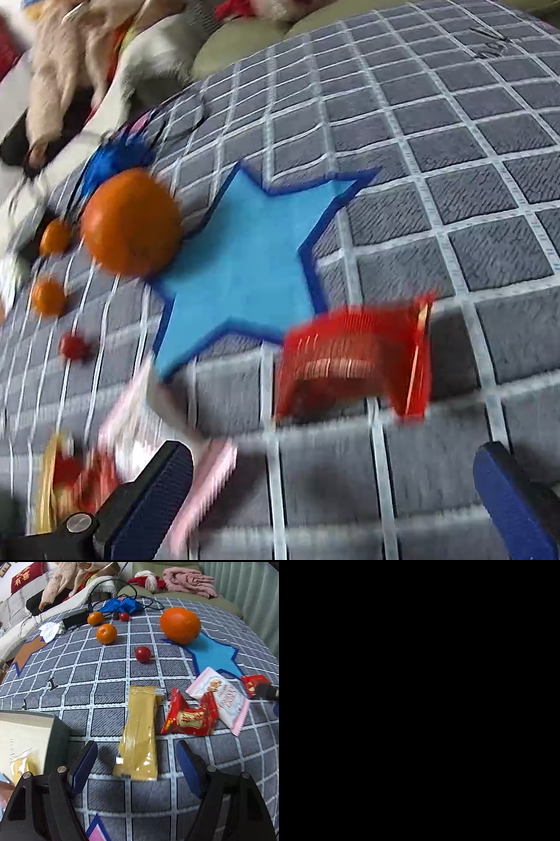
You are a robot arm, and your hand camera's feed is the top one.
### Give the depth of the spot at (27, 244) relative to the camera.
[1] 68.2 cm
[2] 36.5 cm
[2]

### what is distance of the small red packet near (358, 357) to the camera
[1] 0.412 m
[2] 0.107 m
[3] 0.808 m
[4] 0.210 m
[2]

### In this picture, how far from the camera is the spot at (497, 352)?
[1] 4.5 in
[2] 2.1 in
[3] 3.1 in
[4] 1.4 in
[1]

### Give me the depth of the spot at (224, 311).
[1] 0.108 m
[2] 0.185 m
[2]

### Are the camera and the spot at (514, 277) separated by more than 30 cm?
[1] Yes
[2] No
[2]

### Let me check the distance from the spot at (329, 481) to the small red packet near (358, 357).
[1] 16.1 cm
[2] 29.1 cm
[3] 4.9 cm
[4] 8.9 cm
[3]

